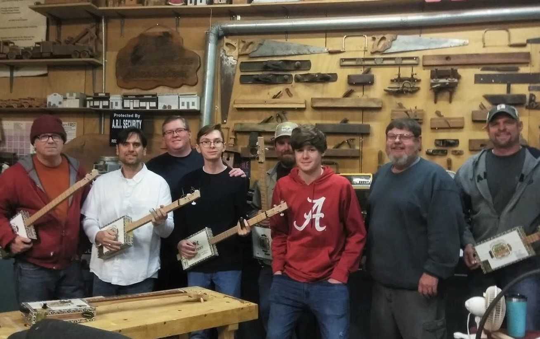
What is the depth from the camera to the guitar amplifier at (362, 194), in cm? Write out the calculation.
Opposite edges: (341, 173), (365, 217)
Actual span across the line of sight ≈ 34.2 cm
Span in pixels = √((365 - 341)² + (217 - 173)²) = 50 px
Focal length ≈ 480 px
Distance = focal length · actual span / span in pixels = 480 · 34.2 / 50 = 328.3 cm
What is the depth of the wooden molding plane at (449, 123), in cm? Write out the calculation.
Opposite edges: (430, 123), (464, 123)
Actual span across the line of sight ≈ 29.9 cm
Span in pixels = 464 - 430 = 34 px
Distance = focal length · actual span / span in pixels = 480 · 29.9 / 34 = 422.1 cm
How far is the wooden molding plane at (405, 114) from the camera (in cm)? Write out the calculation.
Opposite edges: (390, 112), (423, 117)
Actual span across the line of sight ≈ 29.0 cm
Span in pixels = √((423 - 390)² + (117 - 112)²) = 33 px
Distance = focal length · actual span / span in pixels = 480 · 29.0 / 33 = 421.8 cm
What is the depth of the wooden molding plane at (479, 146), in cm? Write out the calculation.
Opposite edges: (468, 145), (491, 145)
Actual span across the line of sight ≈ 19.3 cm
Span in pixels = 491 - 468 = 23 px
Distance = focal length · actual span / span in pixels = 480 · 19.3 / 23 = 402.8 cm
